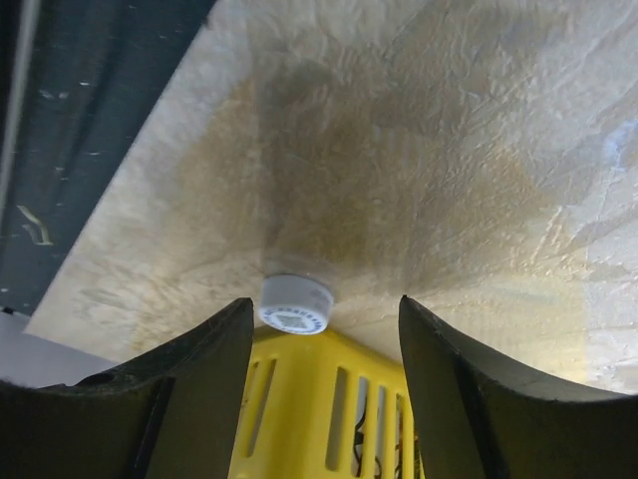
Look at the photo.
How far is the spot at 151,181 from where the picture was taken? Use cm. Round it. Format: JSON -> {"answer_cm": 12}
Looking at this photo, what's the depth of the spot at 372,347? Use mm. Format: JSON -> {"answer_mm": 201}
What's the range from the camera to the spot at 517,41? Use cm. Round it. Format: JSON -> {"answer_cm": 7}
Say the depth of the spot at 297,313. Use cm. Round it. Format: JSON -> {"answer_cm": 15}
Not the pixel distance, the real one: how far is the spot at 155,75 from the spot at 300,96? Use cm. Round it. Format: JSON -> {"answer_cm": 3}
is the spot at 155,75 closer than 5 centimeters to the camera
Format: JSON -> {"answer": false}
